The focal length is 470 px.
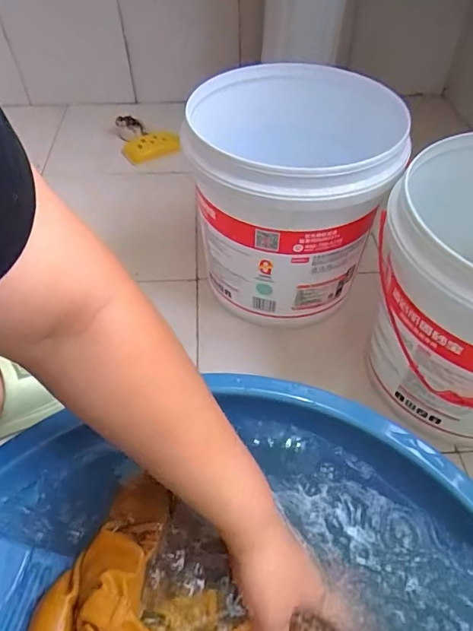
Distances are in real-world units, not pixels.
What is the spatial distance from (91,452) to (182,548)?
0.116 meters

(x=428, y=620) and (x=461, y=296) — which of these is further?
(x=461, y=296)

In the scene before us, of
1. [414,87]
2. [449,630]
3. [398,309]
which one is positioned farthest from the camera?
[414,87]

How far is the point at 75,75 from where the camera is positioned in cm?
111.7

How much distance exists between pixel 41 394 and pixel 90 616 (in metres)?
0.281

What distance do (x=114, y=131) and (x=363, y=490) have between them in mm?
924

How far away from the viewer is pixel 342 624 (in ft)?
1.088

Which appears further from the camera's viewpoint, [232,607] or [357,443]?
[357,443]

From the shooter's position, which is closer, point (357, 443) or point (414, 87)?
point (357, 443)

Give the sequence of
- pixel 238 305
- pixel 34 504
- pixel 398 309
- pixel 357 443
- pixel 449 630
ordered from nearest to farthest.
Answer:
pixel 449 630 < pixel 34 504 < pixel 357 443 < pixel 398 309 < pixel 238 305

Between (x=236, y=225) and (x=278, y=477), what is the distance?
0.290m

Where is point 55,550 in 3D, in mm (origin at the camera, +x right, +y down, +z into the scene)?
(-138, 180, 357)

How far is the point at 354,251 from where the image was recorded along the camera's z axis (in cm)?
58.2

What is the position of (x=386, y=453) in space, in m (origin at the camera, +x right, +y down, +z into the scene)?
(0.134, 0.123, 0.416)

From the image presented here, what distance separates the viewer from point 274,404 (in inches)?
16.56

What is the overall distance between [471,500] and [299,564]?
140 mm

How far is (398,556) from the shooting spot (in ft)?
1.182

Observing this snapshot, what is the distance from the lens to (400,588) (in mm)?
344

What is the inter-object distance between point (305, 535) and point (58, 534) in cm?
19.2

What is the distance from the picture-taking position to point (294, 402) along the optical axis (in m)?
0.415

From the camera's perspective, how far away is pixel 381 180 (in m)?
0.482

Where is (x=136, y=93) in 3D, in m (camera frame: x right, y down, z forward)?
(-0.248, -0.550, 1.158)

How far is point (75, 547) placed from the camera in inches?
14.21
